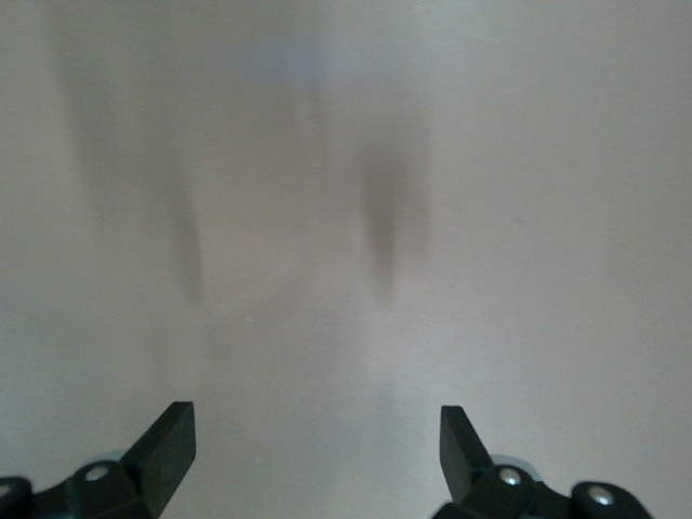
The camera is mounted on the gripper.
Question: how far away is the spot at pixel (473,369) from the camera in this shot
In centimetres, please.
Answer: 21.5 centimetres or so.

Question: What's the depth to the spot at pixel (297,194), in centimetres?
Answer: About 19.4 centimetres.

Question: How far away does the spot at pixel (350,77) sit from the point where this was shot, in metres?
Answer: It's roughly 0.182 metres from the lens.

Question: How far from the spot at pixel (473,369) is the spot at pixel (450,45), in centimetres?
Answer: Roughly 15.4 centimetres in a straight line.

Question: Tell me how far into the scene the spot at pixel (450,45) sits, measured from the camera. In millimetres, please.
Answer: About 178 millimetres.

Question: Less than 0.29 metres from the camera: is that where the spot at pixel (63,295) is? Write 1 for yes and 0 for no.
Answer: 1

